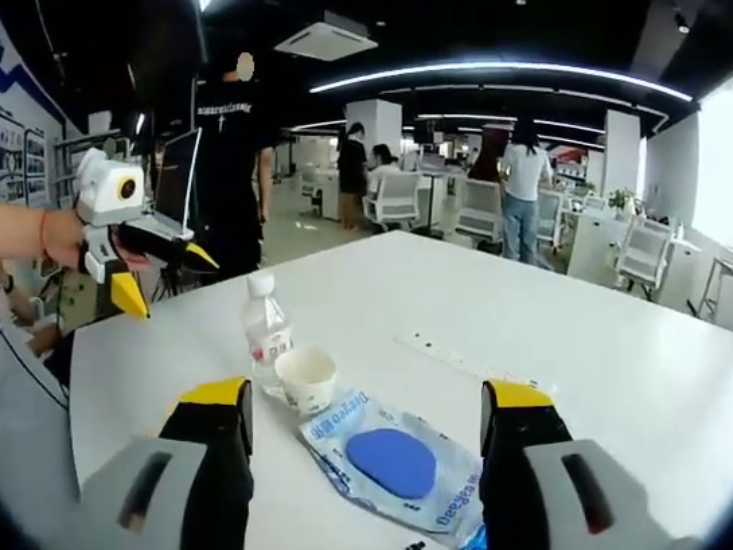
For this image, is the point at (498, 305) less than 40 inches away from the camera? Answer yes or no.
Yes
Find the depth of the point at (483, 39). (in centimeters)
About 228.6 centimeters
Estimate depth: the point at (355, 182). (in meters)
About 3.583 meters
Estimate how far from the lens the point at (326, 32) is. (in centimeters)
About 220.8 centimeters
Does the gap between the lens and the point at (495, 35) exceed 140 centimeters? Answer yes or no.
Yes
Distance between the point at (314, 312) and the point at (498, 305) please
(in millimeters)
About 412 millimeters
